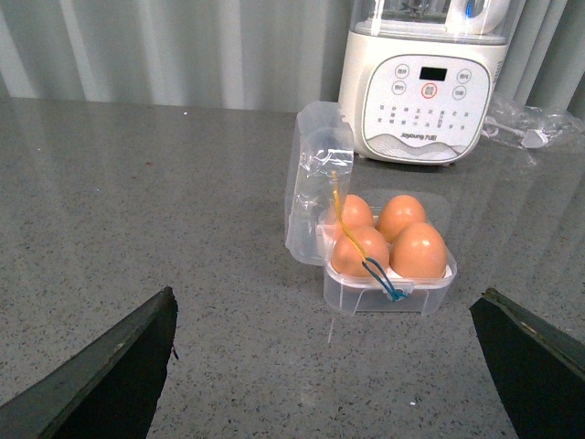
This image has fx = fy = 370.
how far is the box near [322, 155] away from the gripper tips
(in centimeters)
14.7 centimeters
